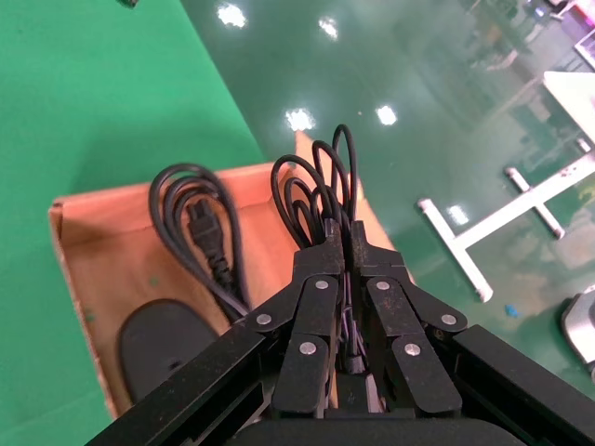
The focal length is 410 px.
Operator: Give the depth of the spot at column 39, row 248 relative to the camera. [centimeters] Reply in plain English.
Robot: The camera sees the spot at column 39, row 248 at a depth of 29.1 cm.
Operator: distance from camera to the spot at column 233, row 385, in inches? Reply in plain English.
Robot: The spot at column 233, row 385 lies at roughly 3.4 in from the camera.
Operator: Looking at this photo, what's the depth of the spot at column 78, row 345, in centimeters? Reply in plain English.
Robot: The depth of the spot at column 78, row 345 is 27.1 cm.
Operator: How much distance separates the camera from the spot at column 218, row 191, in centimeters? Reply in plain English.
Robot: From the viewpoint of this photo, the spot at column 218, row 191 is 32.9 cm away.
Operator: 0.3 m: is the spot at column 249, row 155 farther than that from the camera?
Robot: yes
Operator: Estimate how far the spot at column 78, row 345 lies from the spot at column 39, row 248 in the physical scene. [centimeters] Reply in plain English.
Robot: As the crow flies, the spot at column 39, row 248 to the spot at column 78, row 345 is 7.5 cm.
